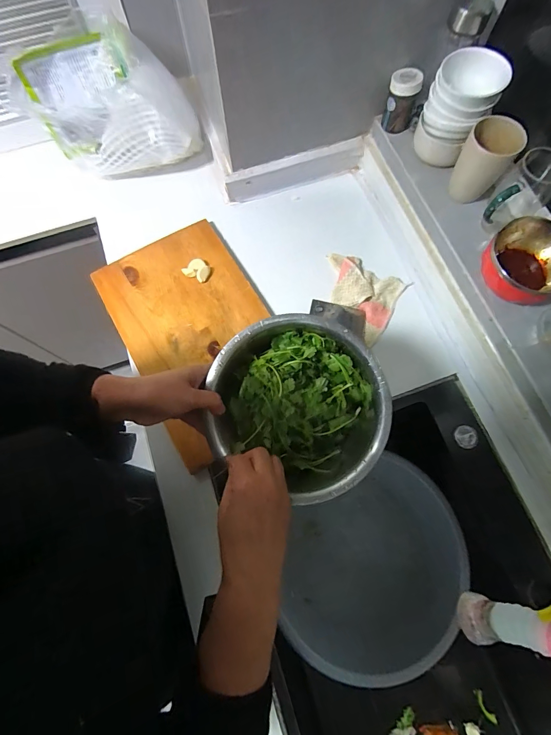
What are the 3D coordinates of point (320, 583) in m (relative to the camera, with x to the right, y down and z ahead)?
(0.088, 0.423, 0.682)

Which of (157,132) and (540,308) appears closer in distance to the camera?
(540,308)

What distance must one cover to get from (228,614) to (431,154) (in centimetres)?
71.3

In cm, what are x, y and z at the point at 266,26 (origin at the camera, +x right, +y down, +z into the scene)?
(-1.2, -46.9, 48.0)

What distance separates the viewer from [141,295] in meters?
0.634

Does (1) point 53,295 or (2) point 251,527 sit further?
(1) point 53,295

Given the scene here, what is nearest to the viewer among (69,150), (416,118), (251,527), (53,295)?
(251,527)

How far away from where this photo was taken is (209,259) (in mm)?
657

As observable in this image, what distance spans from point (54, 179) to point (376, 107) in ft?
2.382

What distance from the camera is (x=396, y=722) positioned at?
0.624 meters

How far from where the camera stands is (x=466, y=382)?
0.594m

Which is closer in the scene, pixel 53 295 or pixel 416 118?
pixel 416 118

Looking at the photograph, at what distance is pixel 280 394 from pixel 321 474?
12.3cm

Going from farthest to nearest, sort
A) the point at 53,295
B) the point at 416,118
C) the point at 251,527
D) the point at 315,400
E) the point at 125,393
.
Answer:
the point at 53,295 > the point at 416,118 > the point at 315,400 > the point at 125,393 > the point at 251,527

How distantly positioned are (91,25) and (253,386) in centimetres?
70.3

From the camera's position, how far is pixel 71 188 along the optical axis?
841 millimetres

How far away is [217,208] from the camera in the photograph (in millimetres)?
768

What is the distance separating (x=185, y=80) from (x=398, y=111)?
1.466 ft

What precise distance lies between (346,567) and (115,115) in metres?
0.940

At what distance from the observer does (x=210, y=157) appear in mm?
740

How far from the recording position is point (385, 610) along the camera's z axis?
0.653 metres

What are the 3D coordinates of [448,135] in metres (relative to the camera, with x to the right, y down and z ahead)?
(0.277, -0.371, 0.558)

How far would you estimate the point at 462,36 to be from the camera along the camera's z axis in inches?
20.41
